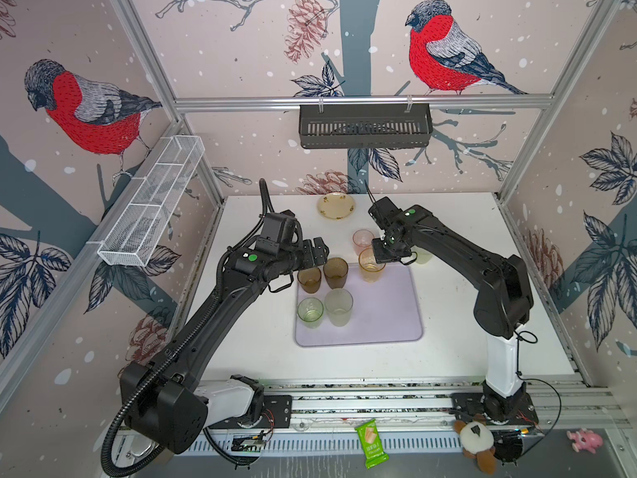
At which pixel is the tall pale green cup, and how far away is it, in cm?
(339, 307), 90.7 cm
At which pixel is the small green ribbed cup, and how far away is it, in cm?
(310, 310), 90.5 cm
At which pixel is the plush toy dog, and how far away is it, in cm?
(477, 437), 68.1 cm
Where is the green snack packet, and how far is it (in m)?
(369, 435), 0.700 m
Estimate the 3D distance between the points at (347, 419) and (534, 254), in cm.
84.3
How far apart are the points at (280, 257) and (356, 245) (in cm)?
41.2
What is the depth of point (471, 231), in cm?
112.0
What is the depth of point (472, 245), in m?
0.573
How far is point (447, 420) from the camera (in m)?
0.735
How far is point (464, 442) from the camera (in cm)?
68.7
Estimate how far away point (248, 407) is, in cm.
63.2
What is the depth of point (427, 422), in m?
0.733
